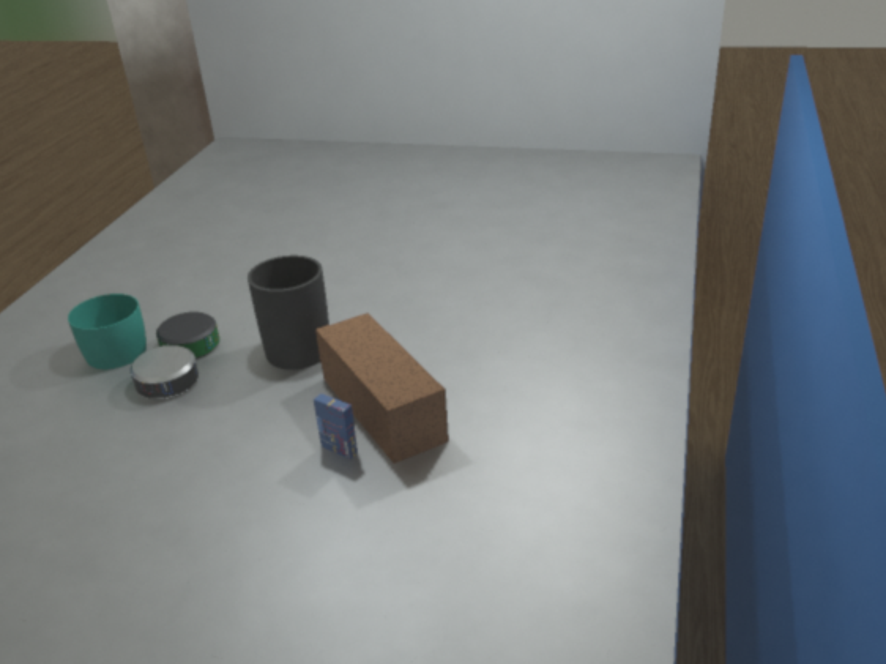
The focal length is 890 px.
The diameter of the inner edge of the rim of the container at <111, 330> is 9.3 cm.
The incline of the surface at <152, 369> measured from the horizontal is 1 deg.
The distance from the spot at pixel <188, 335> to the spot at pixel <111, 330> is 10.1 cm.
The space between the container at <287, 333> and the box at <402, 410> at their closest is 3.4 cm.
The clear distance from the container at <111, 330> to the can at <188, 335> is 1.7 cm.
